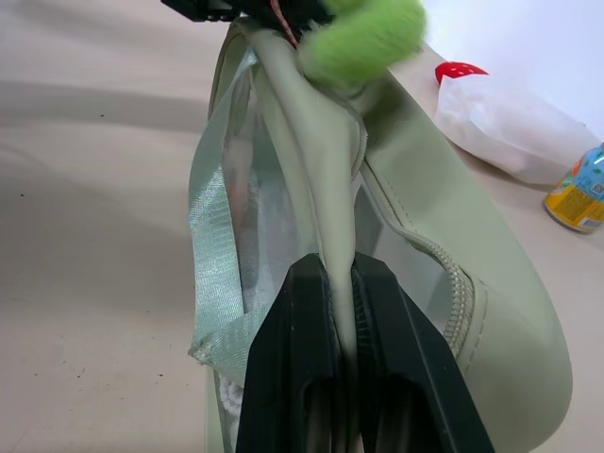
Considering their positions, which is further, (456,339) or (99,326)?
(99,326)

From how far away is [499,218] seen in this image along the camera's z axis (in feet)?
0.368

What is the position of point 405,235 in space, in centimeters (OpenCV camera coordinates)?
(2.9, 0.3, 10.2)

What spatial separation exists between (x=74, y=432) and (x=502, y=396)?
19.1 cm

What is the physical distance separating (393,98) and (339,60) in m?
0.034

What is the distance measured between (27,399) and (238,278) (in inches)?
4.94

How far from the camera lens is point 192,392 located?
204 millimetres

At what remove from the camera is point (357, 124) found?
0.116 m

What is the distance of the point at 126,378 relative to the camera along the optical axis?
0.654ft

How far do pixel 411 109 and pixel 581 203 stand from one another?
37.3cm

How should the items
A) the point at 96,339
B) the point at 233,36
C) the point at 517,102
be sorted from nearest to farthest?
1. the point at 233,36
2. the point at 96,339
3. the point at 517,102

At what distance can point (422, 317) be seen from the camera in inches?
2.70

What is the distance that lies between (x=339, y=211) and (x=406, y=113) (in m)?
0.063

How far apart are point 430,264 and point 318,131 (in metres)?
0.047

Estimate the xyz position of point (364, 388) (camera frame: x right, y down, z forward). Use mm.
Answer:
(12, 29, 65)

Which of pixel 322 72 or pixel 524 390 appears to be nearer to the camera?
pixel 524 390

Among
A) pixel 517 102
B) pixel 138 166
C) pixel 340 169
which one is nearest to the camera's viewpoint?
pixel 340 169

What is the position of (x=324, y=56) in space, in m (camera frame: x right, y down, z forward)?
(0.008, -0.051, 0.111)

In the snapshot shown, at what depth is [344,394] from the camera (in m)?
0.069

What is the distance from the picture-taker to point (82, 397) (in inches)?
7.40

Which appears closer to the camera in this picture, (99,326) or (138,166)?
(99,326)

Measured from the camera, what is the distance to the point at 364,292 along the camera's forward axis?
7.3 cm

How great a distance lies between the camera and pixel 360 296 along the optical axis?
73 mm
